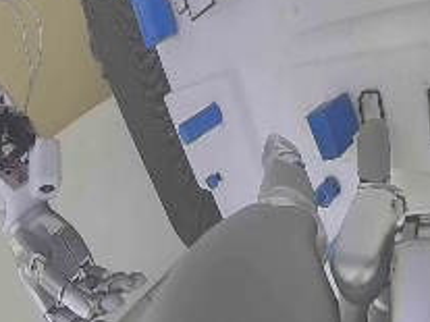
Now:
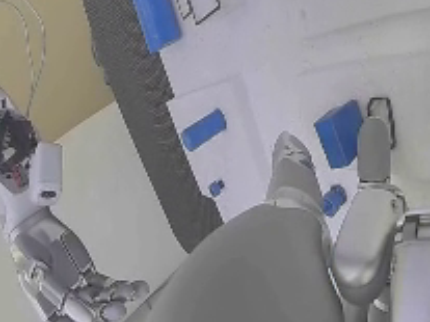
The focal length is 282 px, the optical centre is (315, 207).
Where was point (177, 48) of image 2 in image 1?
[173, 44]
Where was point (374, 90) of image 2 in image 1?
[365, 83]
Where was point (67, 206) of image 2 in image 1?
[65, 200]
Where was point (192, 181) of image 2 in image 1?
[189, 175]
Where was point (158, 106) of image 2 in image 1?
[156, 101]
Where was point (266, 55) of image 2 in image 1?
[261, 49]
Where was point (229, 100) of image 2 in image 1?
[225, 94]
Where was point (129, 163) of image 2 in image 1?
[128, 157]
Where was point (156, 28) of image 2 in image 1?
[153, 23]
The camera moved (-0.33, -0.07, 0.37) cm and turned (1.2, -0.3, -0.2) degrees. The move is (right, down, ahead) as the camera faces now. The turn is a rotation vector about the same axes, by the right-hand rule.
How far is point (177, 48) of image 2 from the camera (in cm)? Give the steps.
Match in image 1: (173, 44)
Lens distortion: too large to triangulate
Estimated depth ≈ 24.5 cm
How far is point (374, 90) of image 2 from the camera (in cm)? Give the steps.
Match in image 1: (365, 83)
Lens distortion: too large to triangulate
Estimated depth ≈ 13.2 cm
